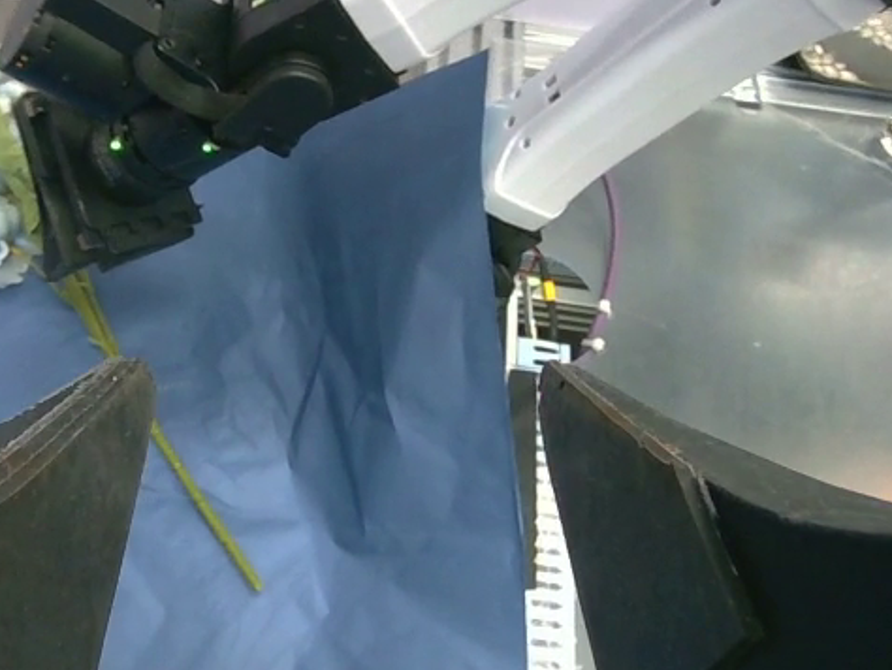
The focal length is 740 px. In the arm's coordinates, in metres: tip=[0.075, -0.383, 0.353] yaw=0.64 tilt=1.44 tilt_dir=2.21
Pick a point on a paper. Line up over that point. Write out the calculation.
Paper: at (315, 337)
Where the gripper would land: (326, 621)
Gap right in the image ≈ -0.011 m
Gap up in the image ≈ 0.173 m
Image right, in the arm's axes = (cos(yaw), sin(yaw)) = (cos(0.64), sin(0.64)) = (0.802, 0.597)
Image up, in the arm's axes = (-sin(yaw), cos(yaw)) = (-0.597, 0.802)
Move = gap right × image right + gap up × image up = -0.011 × (0.802, 0.597) + 0.173 × (-0.597, 0.802) = (-0.112, 0.132) m
Goal = tip + move = (0.075, -0.383) + (-0.112, 0.132) = (-0.037, -0.251) m
Length of the move = √((-0.112)² + 0.132²) = 0.173 m
Already lined up (within 0.02 m)? 0.173 ≥ 0.02, so no
